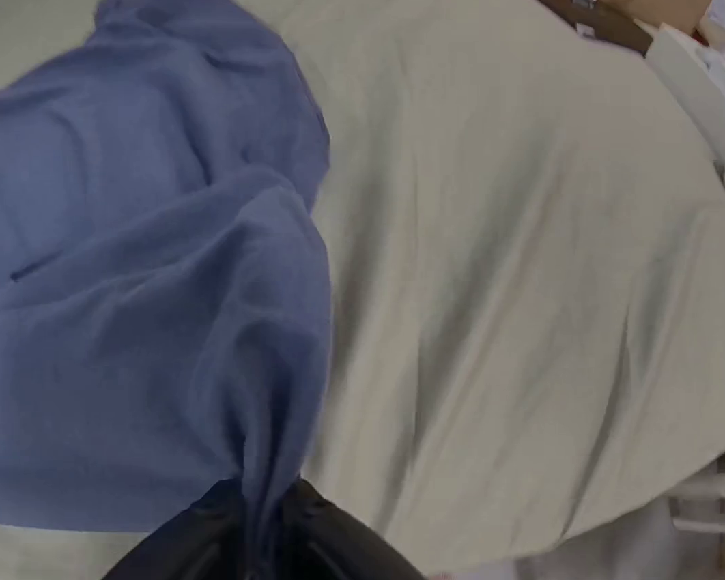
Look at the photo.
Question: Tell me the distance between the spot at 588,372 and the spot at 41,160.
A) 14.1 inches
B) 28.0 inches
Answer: A)

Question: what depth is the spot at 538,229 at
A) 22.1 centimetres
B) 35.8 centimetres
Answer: A)

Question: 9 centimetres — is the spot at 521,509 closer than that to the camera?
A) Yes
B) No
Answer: B)

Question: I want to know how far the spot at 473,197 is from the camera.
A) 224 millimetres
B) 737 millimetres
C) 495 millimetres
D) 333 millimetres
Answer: A)

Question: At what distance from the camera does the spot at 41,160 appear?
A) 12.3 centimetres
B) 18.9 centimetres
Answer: B)

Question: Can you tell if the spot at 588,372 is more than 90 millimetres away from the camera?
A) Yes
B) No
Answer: A)

